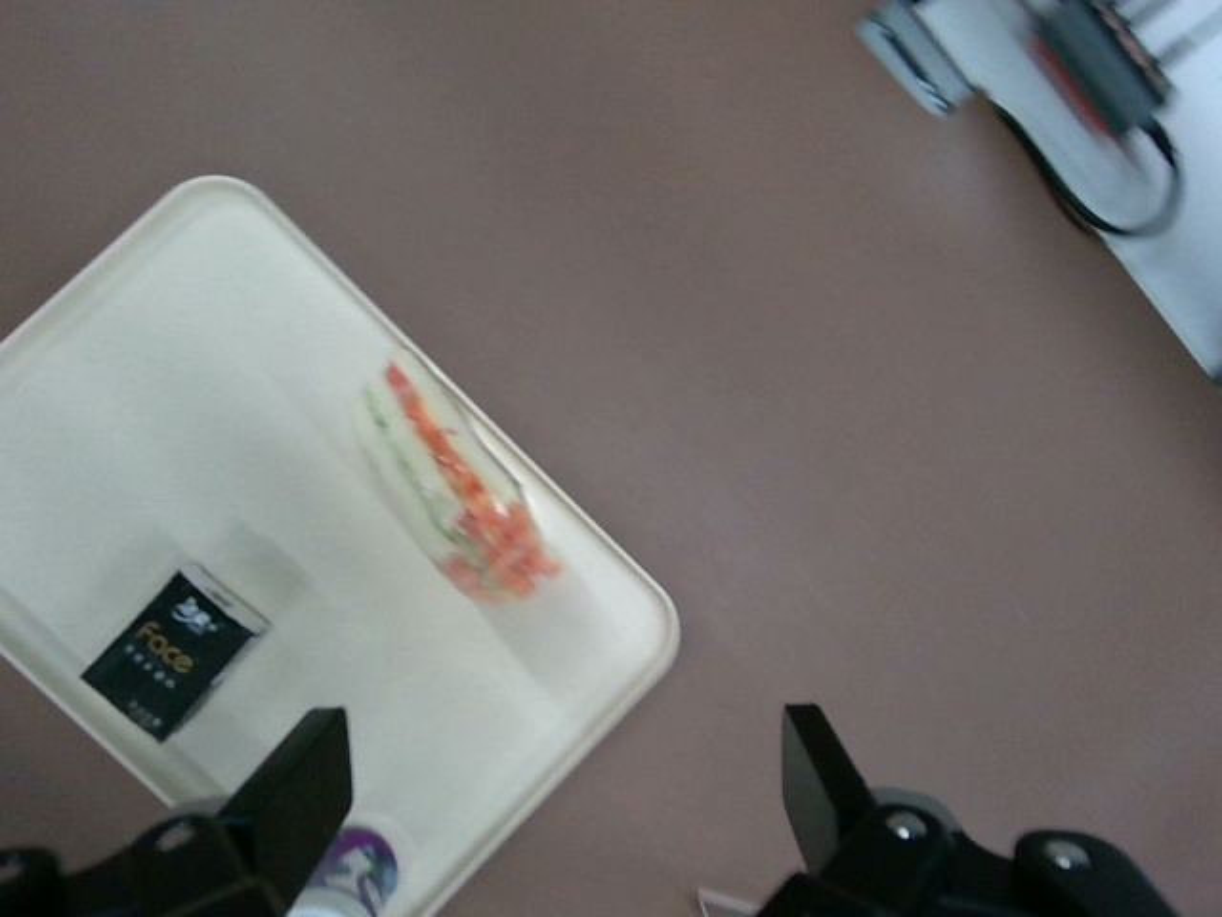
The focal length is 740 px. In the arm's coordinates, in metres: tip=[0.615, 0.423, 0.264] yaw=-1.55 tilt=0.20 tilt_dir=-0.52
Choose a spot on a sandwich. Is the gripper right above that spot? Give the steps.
Sandwich: at (457, 490)
Where the gripper would land: (558, 571)
Offset right in the picture ≈ -0.051 m
Offset up in the picture ≈ 0.048 m
Picture right, in the arm's axes = (cos(yaw), sin(yaw)) = (cos(-1.55), sin(-1.55)) = (0.021, -1.000)
Picture up, in the arm's axes = (-sin(yaw), cos(yaw)) = (1.000, 0.021)
Move = offset right × picture right + offset up × picture up = -0.051 × (0.021, -1.000) + 0.048 × (1.000, 0.021) = (0.047, 0.052) m
New position = tip + move = (0.615, 0.423) + (0.047, 0.052) = (0.662, 0.475) m
Distance to move = √(0.047² + 0.052²) = 0.070 m
Lined up (within 0.02 m)? 0.070 ≥ 0.02, so no
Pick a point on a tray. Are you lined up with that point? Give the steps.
Tray: at (115, 402)
Where the gripper would land: (558, 571)
Offset right in the picture ≈ -0.243 m
Offset up in the picture ≈ 0.100 m
Picture right, in the arm's axes = (cos(yaw), sin(yaw)) = (cos(-1.55), sin(-1.55)) = (0.021, -1.000)
Picture up, in the arm's axes = (-sin(yaw), cos(yaw)) = (1.000, 0.021)
Move = offset right × picture right + offset up × picture up = -0.243 × (0.021, -1.000) + 0.100 × (1.000, 0.021) = (0.095, 0.245) m
New position = tip + move = (0.615, 0.423) + (0.095, 0.245) = (0.710, 0.668) m
Distance to move = √(0.095² + 0.245²) = 0.263 m
Lined up (within 0.02 m)? 0.263 ≥ 0.02, so no
